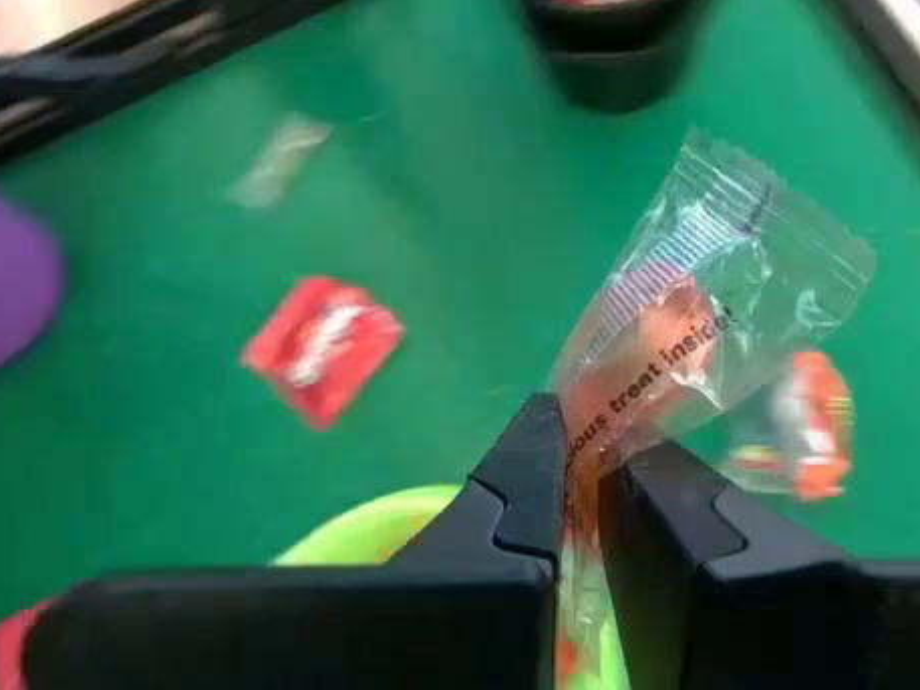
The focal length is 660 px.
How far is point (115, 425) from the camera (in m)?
0.43
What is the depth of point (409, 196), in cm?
43.9
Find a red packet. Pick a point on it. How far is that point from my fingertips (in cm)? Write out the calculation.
Where the fingertips would meet: at (596, 436), depth ≈ 10.9 cm
Red packet: at (327, 338), depth ≈ 40.9 cm
Ahead = object depth - fingertip depth = 40.9 - 10.9 = 30.0 cm
Right of the fingertips ≈ -13.9 cm
Down from the fingertips ≈ -1.0 cm
Straight-line distance = √(ahead² + right² + down²) = √(30.0² + (-13.9)² + (-1.0)²) = 33.1 cm
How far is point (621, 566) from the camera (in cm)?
8.4
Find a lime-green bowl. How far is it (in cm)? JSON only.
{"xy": [371, 530], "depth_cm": 28.6}
